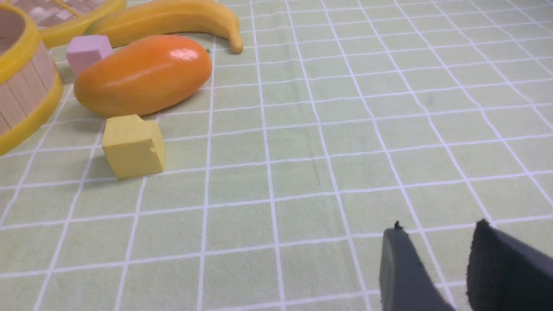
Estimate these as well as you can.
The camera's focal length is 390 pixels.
Query: What distance is the surface at x=353, y=213 from the camera at?
[a] 507 mm
[b] 269 mm
[c] 142 mm
Result: b
Query: What distance is the surface at x=443, y=222 from the camera at?
[a] 113 mm
[b] 259 mm
[c] 171 mm
Result: b
Query: What distance is the surface at x=339, y=80 from the camera at?
[a] 246 mm
[b] 386 mm
Result: b
Query: What distance is the surface at x=290, y=278 from the camera at?
[a] 357 mm
[b] 237 mm
Result: b
Query: What distance is the surface at x=145, y=176 from the camera at?
[a] 107 mm
[b] 181 mm
[c] 306 mm
Result: c
Query: What distance is the surface at x=538, y=280 from the camera at?
[a] 84 mm
[b] 239 mm
[c] 141 mm
Result: a
